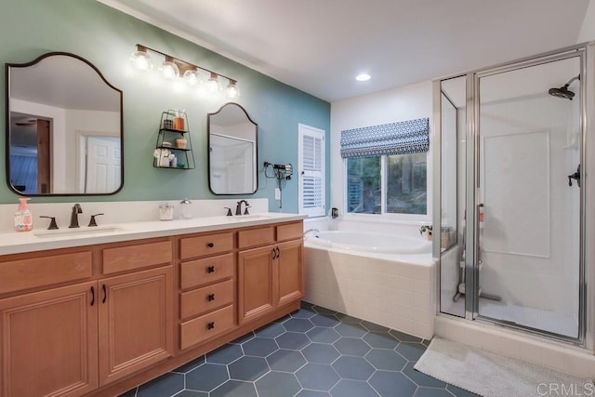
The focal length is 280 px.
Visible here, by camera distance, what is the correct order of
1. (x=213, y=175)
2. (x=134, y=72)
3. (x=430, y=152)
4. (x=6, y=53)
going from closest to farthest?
1. (x=6, y=53)
2. (x=134, y=72)
3. (x=213, y=175)
4. (x=430, y=152)

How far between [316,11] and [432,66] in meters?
1.54

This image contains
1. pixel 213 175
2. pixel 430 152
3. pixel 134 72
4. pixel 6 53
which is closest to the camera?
pixel 6 53

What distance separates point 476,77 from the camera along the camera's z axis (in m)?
2.20

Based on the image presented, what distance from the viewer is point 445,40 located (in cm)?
243

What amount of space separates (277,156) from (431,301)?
2135 millimetres

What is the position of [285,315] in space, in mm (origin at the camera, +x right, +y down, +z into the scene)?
(-106, 1073, 2572)

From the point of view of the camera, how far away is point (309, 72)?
310cm

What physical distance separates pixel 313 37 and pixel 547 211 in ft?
8.85

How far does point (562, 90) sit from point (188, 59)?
3210 mm

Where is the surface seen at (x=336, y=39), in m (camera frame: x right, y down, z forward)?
(0.33, -1.37, 2.42)

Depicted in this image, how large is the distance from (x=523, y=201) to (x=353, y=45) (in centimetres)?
224

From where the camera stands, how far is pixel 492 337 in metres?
2.00

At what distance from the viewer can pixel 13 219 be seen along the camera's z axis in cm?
161

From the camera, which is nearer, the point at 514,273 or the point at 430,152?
the point at 514,273

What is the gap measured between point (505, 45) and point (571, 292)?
7.28ft

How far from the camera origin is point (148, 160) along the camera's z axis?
7.11ft

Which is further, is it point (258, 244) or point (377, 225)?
point (377, 225)

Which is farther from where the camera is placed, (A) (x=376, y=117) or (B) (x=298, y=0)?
(A) (x=376, y=117)

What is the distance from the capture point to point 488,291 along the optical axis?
9.02ft

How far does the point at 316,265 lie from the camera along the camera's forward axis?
2.81 metres

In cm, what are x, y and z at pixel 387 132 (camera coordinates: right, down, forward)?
(115, -85, 360)

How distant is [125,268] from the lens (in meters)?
1.53
